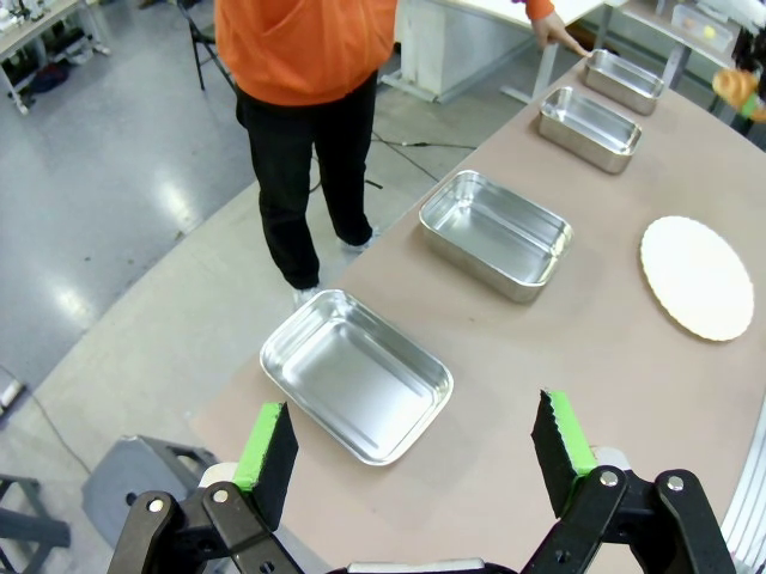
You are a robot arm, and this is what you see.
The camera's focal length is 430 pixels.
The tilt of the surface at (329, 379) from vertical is 90 deg.
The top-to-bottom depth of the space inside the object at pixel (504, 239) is 1.9 inches.
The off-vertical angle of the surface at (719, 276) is 86 deg.
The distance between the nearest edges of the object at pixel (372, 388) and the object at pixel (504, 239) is 4.9 inches.
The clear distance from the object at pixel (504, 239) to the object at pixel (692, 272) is 5.1 inches.
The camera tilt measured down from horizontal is 58 deg.
